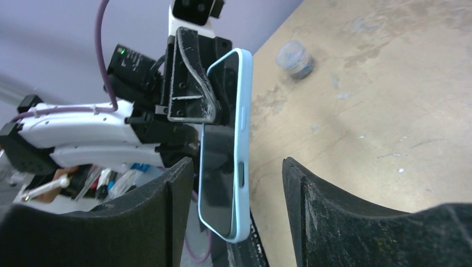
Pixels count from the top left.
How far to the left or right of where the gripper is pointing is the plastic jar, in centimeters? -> 10.2 cm to the right
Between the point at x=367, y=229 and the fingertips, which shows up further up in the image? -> The fingertips
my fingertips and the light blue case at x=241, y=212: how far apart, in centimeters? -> 4.6 cm
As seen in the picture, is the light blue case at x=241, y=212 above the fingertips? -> No
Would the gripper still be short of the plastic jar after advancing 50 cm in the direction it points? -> No
